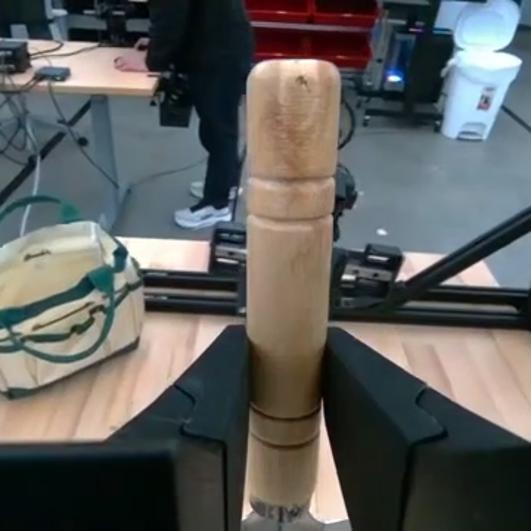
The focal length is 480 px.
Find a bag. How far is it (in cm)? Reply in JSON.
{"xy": [53, 314], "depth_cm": 48.5}
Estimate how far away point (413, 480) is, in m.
0.058
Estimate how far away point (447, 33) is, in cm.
344.8
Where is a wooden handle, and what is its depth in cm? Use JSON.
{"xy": [292, 105], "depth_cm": 7.9}
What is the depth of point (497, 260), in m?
2.307
